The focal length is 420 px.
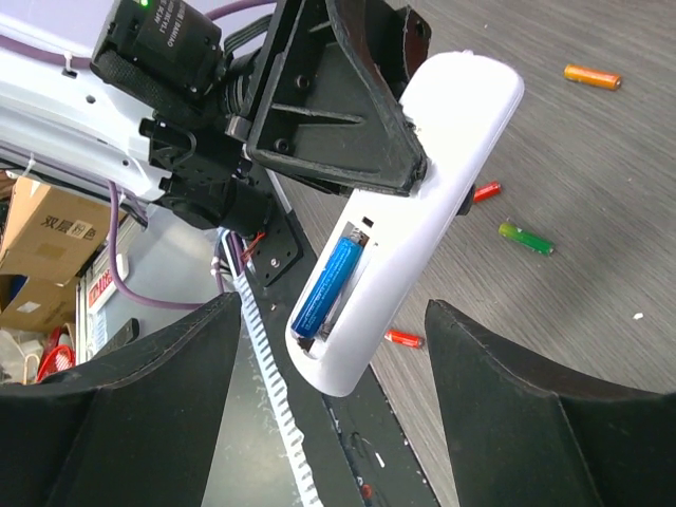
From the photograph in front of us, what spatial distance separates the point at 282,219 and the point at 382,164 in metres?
0.373

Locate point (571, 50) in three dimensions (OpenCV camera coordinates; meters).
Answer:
(0.193, -0.169, 0.340)

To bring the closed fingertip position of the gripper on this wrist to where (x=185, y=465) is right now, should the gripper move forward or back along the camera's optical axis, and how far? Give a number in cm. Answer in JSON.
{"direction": "back", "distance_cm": 5.3}

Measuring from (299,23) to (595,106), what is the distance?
25.6cm

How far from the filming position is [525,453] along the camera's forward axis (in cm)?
6.9

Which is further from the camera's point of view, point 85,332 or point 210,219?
point 85,332

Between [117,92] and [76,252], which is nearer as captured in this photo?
[117,92]

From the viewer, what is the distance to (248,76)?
8.96 inches

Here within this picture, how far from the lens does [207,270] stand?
0.598m

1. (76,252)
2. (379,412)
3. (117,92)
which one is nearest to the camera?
(117,92)

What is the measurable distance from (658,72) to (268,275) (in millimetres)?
404

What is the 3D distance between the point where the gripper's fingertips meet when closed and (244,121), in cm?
9.4

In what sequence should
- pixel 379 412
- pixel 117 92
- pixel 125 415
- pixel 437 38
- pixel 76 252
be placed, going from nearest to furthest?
pixel 125 415 < pixel 117 92 < pixel 379 412 < pixel 437 38 < pixel 76 252

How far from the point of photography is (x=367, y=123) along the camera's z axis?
155 millimetres

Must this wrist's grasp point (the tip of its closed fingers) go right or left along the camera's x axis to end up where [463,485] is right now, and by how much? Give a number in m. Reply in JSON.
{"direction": "right", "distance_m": 0.034}

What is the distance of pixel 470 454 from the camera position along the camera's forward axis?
98 millimetres

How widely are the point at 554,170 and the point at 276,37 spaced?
0.787 ft

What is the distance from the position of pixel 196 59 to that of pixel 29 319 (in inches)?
127.11

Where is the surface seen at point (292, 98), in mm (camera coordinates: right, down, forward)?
(-21, -68, 183)

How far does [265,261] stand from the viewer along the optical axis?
19.93 inches

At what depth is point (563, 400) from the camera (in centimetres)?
5.8

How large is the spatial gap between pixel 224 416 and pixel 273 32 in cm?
42.8

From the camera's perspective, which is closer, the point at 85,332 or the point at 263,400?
the point at 263,400

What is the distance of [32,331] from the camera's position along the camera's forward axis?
2804mm

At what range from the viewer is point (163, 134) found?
0.949 ft

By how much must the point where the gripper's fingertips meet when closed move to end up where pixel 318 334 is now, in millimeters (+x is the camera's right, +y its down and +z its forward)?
(-6, 15, 20)

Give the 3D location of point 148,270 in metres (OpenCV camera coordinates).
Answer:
(-0.334, 0.031, 0.719)
